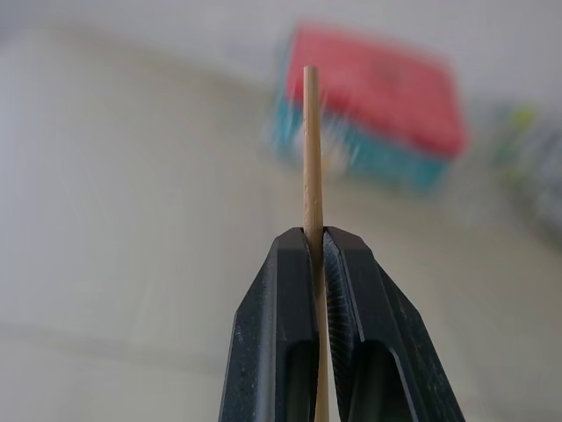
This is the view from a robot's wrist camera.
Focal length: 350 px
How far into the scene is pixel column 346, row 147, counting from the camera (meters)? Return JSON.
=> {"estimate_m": 0.38}
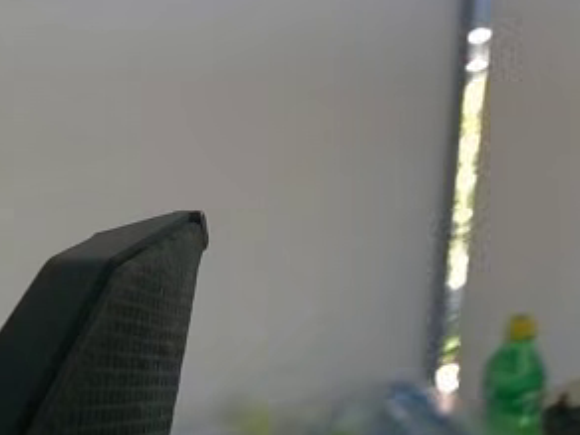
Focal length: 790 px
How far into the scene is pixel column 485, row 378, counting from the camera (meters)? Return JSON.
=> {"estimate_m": 0.86}
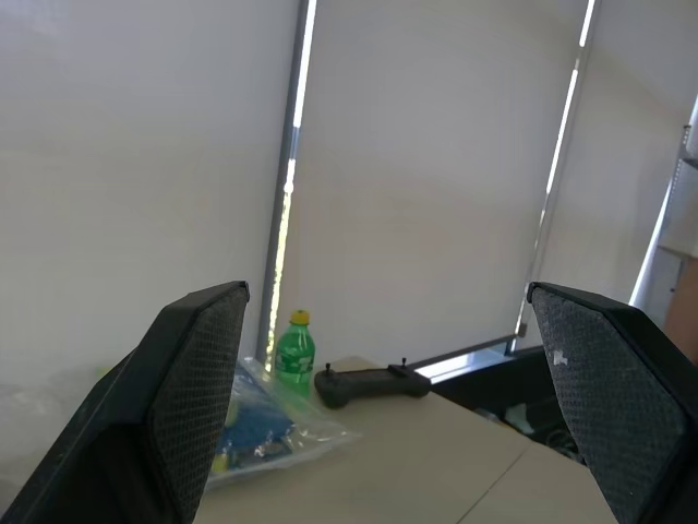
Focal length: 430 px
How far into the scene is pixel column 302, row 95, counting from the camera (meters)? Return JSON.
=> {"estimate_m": 0.78}
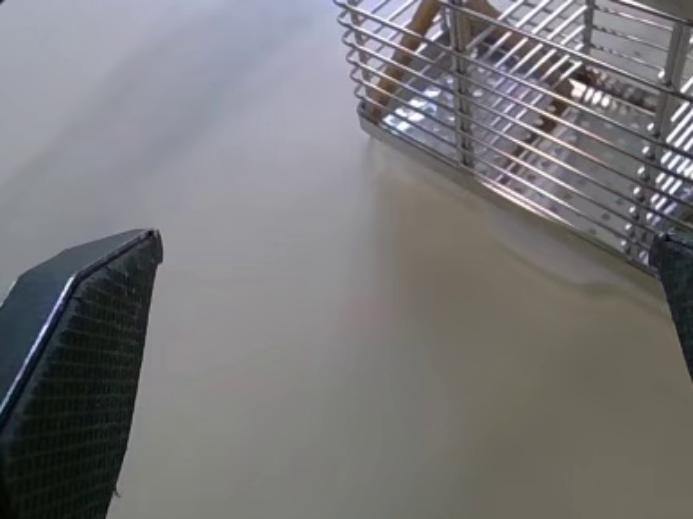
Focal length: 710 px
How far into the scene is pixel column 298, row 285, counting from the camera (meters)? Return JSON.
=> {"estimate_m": 0.31}
